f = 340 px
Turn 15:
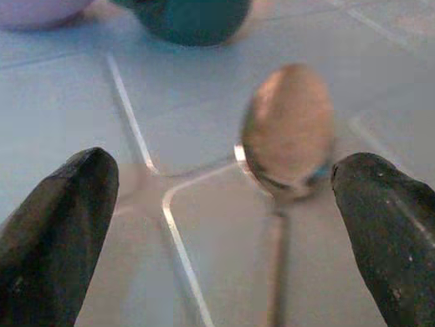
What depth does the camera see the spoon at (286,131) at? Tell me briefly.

5.8 inches from the camera.

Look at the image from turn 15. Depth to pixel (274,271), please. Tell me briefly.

About 4.4 inches from the camera.

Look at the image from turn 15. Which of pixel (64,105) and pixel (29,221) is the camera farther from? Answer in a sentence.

Pixel (64,105) is further away.

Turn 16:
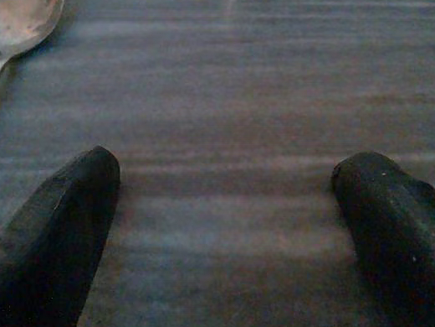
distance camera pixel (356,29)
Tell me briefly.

Somewhere near 5.7 inches.

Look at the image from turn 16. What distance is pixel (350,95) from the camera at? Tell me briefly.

Roughly 4.8 inches from the viewpoint.

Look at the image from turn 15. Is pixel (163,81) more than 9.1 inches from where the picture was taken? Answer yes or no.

no

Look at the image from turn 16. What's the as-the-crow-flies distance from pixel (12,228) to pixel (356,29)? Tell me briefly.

5.7 inches or so.

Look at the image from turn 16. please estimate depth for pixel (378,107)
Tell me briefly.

4.7 inches, roughly.

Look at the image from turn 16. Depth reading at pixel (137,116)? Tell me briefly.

Around 4.6 inches.

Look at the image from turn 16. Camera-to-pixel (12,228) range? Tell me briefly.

Roughly 2.4 inches.

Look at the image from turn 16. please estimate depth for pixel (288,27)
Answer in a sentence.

Its depth is about 5.7 inches.

